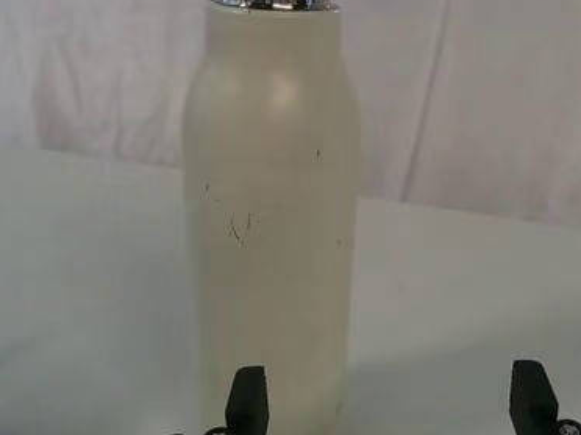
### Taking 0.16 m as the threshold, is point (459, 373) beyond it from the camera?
Yes

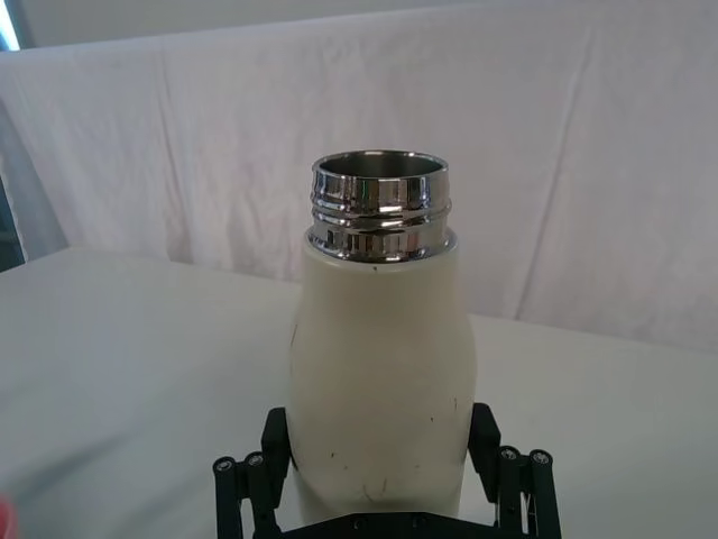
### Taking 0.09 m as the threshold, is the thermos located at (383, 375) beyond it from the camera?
Yes

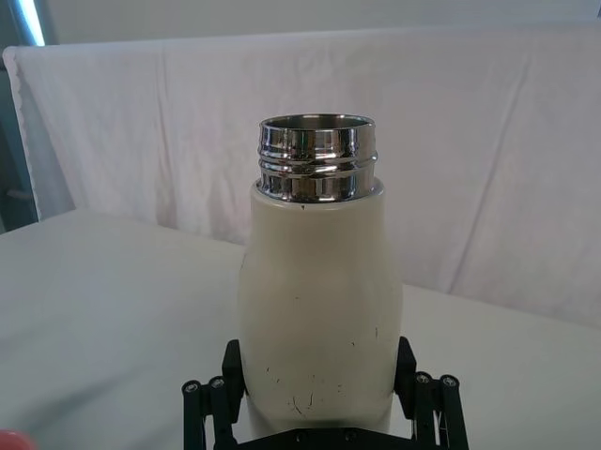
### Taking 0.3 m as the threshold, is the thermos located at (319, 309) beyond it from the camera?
No

